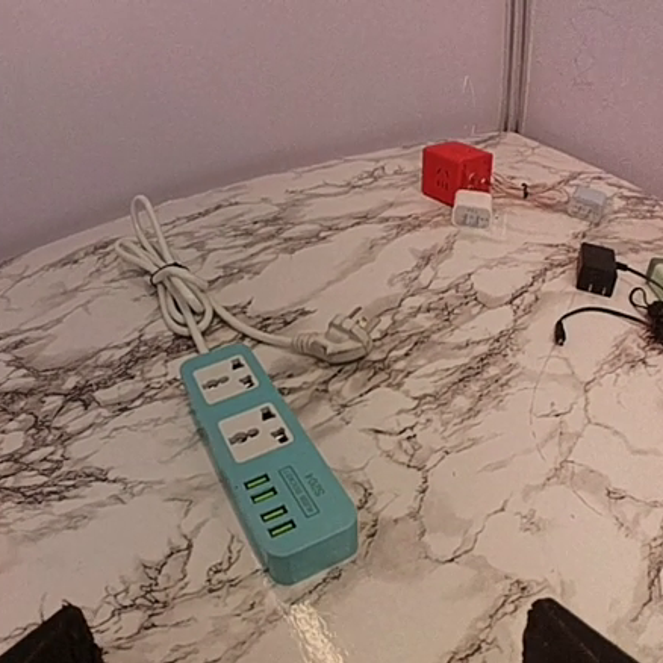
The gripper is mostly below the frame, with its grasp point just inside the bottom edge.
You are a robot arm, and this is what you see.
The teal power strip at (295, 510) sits 0.148 m from the gripper's fingertips.
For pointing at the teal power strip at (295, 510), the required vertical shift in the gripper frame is down.
